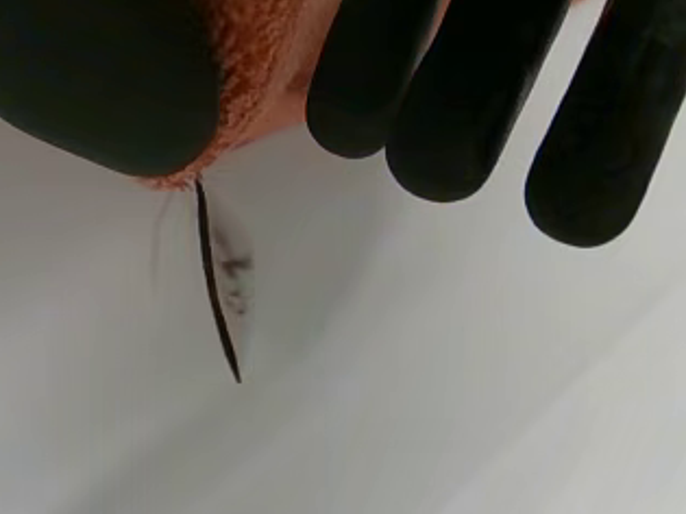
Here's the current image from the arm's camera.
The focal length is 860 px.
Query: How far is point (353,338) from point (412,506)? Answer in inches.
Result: 2.0 in
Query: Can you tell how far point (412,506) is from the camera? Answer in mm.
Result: 243 mm
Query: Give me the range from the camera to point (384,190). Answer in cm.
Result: 23.6 cm
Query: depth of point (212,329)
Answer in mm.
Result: 211 mm
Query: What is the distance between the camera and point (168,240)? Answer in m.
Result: 0.205 m
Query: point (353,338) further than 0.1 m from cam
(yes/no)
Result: yes
